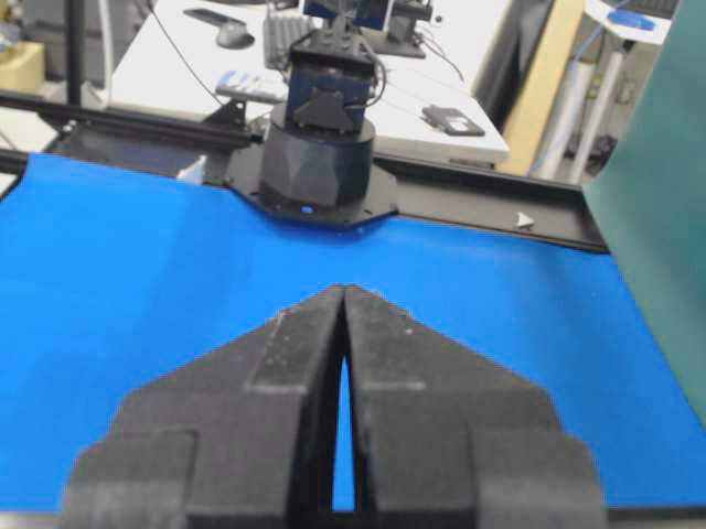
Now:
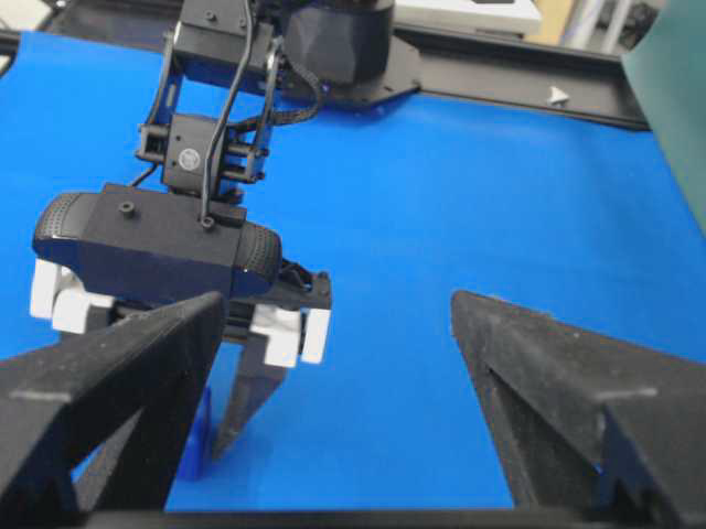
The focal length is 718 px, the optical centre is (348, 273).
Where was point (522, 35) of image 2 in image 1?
[493, 165]
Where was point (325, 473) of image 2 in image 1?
out of view
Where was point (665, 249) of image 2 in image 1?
[625, 363]
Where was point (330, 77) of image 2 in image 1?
[314, 200]
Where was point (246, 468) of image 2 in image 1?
out of view
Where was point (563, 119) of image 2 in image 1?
[528, 243]
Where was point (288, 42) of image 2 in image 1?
[278, 169]
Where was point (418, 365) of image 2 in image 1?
hidden
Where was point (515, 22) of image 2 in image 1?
[486, 153]
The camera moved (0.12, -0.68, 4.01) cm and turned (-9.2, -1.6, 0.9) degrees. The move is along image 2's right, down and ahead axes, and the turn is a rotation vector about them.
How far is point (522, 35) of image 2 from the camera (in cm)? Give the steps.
Match in image 1: (493, 165)
Lens distortion: small
With the camera's turn undone = (493, 165) rotated by (9.2, 1.6, -0.9) degrees = (517, 39)
Shift in x = 517 - 522 = -5 px, too small to triangulate
Depth ~ 112.8 cm
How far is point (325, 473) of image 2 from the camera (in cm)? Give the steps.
Match in image 1: out of view, so can't triangulate
Depth ~ 41.6 cm
